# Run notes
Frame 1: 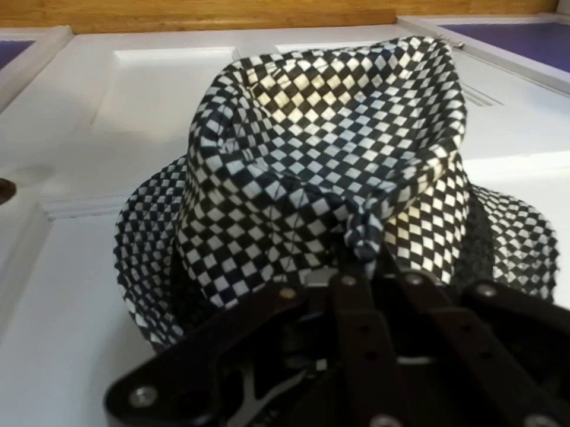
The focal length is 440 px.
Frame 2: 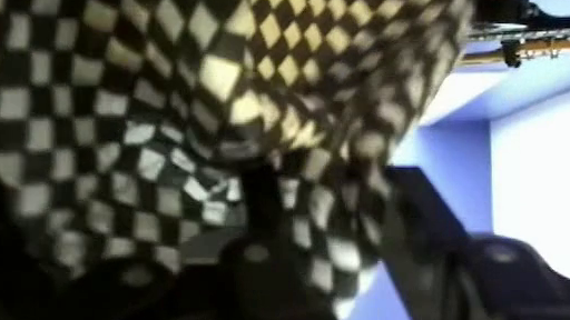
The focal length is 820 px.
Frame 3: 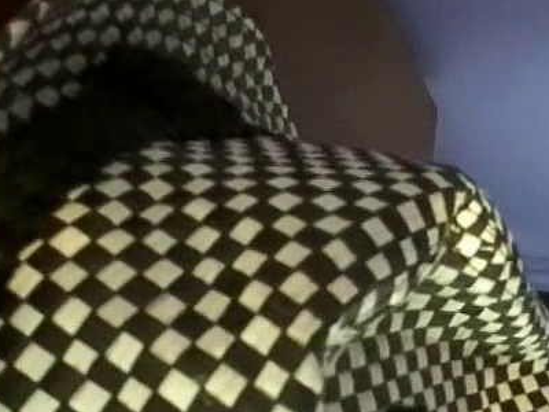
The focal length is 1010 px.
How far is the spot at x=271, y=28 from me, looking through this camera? 0.385 m
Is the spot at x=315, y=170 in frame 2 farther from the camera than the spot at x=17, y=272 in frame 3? No
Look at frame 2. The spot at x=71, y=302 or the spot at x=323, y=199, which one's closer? The spot at x=71, y=302
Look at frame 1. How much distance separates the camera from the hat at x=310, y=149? 0.222 m
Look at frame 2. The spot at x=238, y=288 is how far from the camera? 0.118 m
